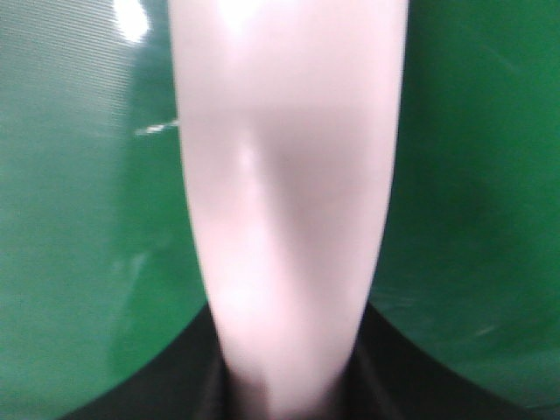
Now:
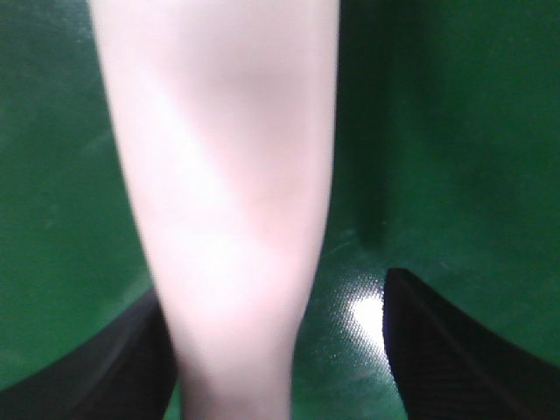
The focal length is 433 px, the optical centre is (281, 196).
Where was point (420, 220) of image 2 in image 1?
[531, 208]
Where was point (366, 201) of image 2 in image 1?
[495, 191]
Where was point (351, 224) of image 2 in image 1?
[481, 208]
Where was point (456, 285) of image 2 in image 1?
[547, 259]
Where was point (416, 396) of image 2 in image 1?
on the gripper
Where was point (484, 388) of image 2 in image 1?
on the gripper
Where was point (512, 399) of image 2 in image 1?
on the gripper
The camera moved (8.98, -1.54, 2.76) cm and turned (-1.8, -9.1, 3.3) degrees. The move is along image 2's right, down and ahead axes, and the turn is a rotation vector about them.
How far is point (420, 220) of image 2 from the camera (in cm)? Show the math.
In image 1: (531, 208)
Lens distortion: small
Corrected for the turn = (531, 208) rotated by (1.8, 9.1, -3.3) degrees = (633, 177)
Shift in x = 633 - 420 = 213 px
Pixels from centre = 633 - 281 = 352 px
Depth = (focal length * move right - pixels from centre * move ahead) / shift = (433 * 8.98 - 352 * 2.76) / 213 = (3888.34 - 971.52) / 213 = 2916.82 / 213 = 13.7 cm
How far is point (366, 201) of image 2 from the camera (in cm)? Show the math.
In image 1: (495, 191)
Lens distortion: small
Corrected for the turn = (495, 191) rotated by (1.8, 9.1, -3.3) degrees = (588, 161)
Shift in x = 588 - 366 = 222 px
Pixels from centre = 588 - 281 = 307 px
Depth = (focal length * move right - pixels from centre * move ahead) / shift = (433 * 8.98 - 307 * 2.76) / 222 = (3888.34 - 847.32) / 222 = 3041.02 / 222 = 13.7 cm
